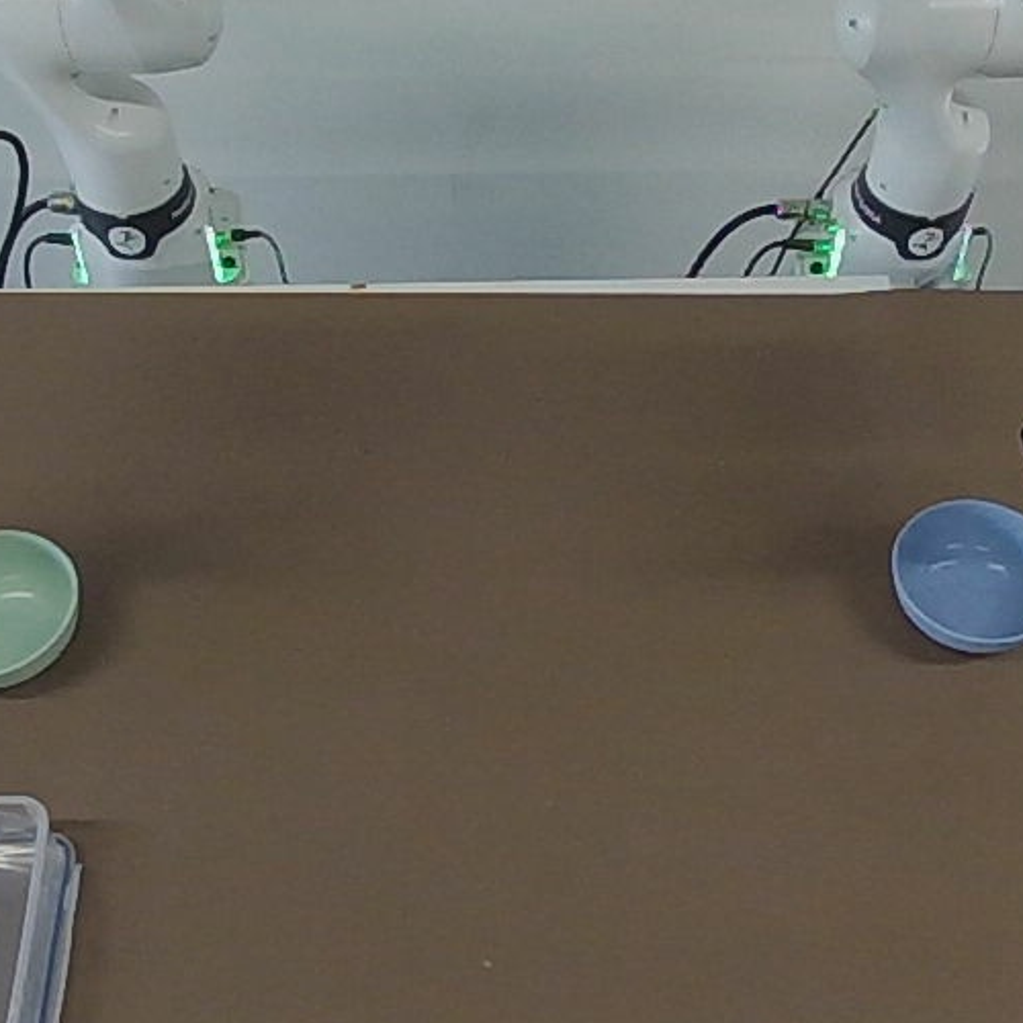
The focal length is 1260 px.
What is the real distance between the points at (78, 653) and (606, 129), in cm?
119.3
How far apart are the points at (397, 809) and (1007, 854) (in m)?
0.45
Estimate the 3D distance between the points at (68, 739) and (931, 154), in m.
0.95
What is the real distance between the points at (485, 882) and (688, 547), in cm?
34.1
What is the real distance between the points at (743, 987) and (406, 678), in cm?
34.2
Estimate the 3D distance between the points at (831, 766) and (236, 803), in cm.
45.0
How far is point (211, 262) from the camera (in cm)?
135.4
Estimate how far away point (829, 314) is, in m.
1.24
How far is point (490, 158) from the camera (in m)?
1.87
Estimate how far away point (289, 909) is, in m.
0.89
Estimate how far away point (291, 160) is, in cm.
186.1
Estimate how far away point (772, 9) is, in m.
1.69
